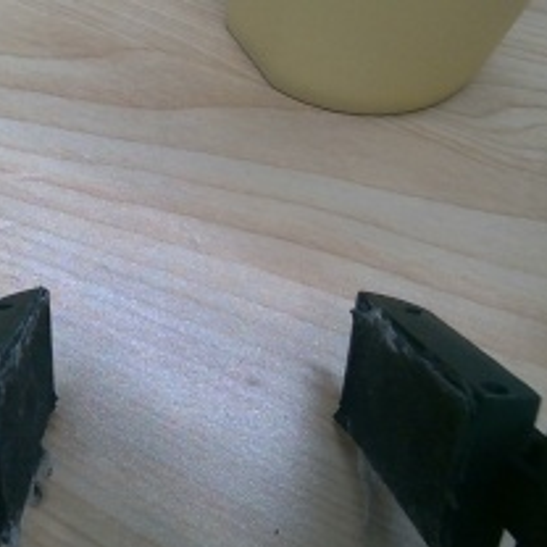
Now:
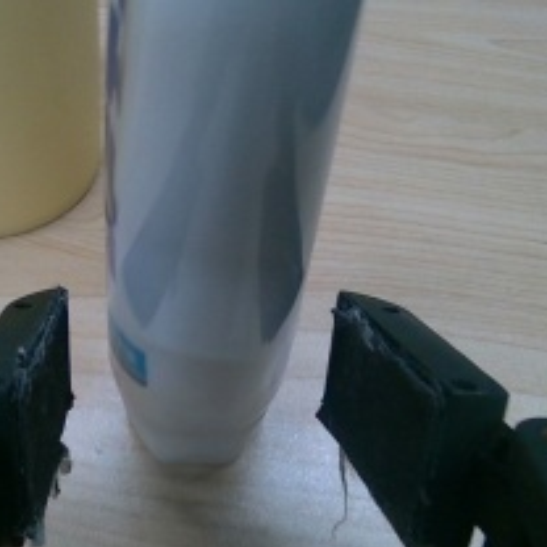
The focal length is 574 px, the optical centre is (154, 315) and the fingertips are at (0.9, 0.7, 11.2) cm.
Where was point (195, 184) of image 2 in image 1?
out of view
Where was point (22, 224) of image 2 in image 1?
[387, 105]
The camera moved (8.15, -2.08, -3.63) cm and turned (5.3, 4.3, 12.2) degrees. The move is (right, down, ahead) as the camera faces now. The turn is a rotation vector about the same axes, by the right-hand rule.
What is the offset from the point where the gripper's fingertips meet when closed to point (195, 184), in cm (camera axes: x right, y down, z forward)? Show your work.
Same point in image 1: out of view, so can't triangulate
Estimated depth: about 8.3 cm
Right of the camera = (x - centre x) * depth / focal length = (195 - 154) * 8.3 / 574 = 0.6 cm
Down from the camera = (y - centre y) * depth / focal length = (184 - 315) * 8.3 / 574 = -1.9 cm
From the fingertips = (right, down, depth) - fingertips = (0.6, -1.9, 8.3) - (0.9, 0.7, 11.2) = (-0.3, -2.6, -2.9) cm
Would the fingertips close on that exact spot? no
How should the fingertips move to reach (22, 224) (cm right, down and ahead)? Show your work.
Same point in image 1: (387, 105)
Lens distortion: small
Without the rotation = (387, 105) rotated by (-5.3, -4.3, -12.2) degrees = (291, 130)
Disparity in x = 291 - 22 = 269 px
Pixels from centre = 291 - 154 = 137 px
Depth = (focal length * move right - pixels from centre * move ahead) / disparity = (574 * 8.15 - 137 * (-3.63)) / 269 = (4678.1 - (-497.31)) / 269 = 5175.41 / 269 = 19.2 cm
Right of the camera = (x - centre x) * depth / focal length = (22 - 154) * 19.2 / 574 = -4.4 cm
Down from the camera = (y - centre y) * depth / focal length = (224 - 315) * 19.2 / 574 = -3.0 cm
From the fingertips = (right, down, depth) - fingertips = (-4.4, -3.0, 19.2) - (0.9, 0.7, 11.2) = (-5.3, -3.7, 8.0) cm
Would the fingertips close on that exact spot? no
